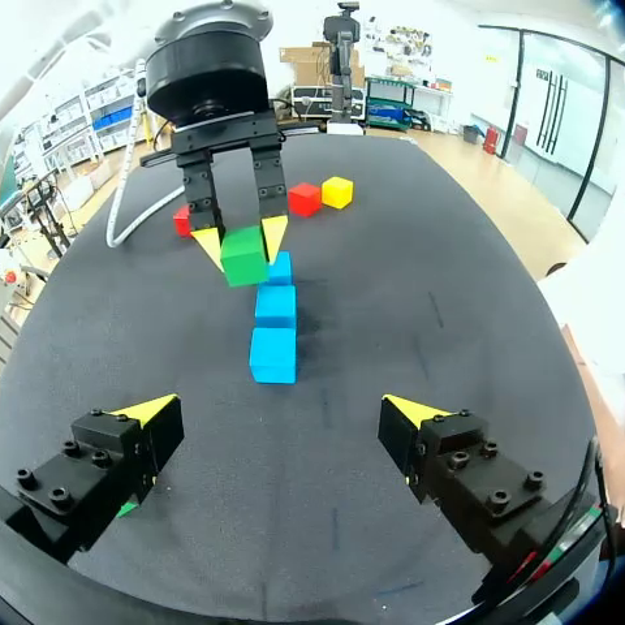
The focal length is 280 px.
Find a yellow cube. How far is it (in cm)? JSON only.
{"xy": [339, 189], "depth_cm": 32.6}
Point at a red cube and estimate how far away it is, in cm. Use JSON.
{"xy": [304, 198], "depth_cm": 31.7}
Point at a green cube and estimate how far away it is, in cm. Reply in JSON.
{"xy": [244, 261], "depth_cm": 18.6}
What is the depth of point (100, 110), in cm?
286.0
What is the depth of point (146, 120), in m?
3.021
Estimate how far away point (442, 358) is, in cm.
20.1
